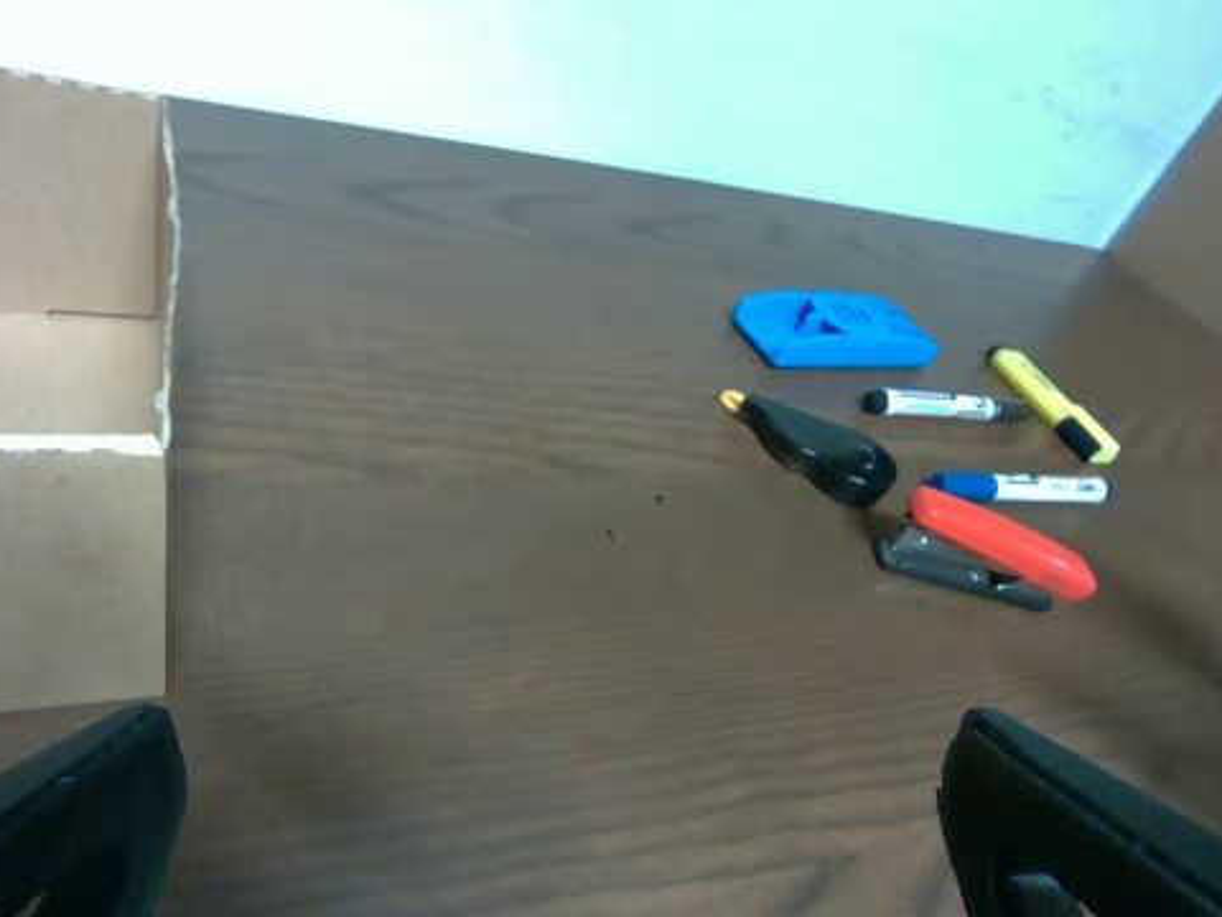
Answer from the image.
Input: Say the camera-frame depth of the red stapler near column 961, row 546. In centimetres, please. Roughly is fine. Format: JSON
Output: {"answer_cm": 38}
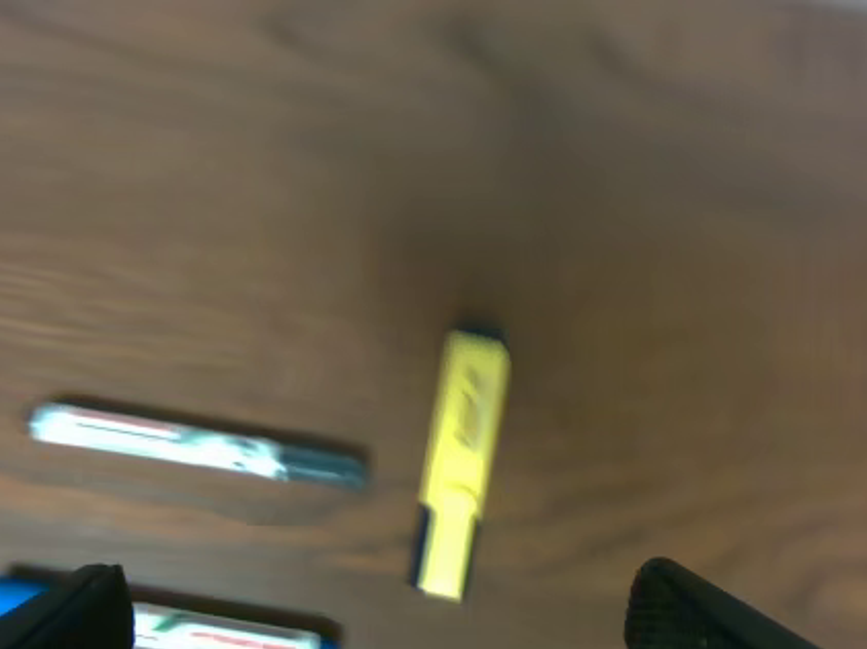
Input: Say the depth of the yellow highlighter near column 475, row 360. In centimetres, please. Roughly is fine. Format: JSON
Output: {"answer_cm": 29}
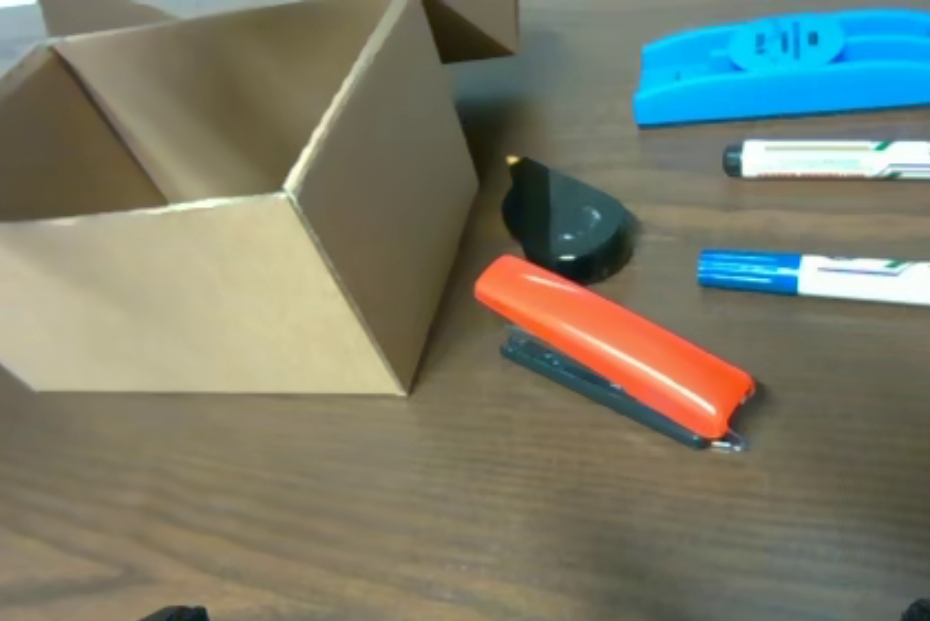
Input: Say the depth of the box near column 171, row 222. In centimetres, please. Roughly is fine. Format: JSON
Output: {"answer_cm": 22}
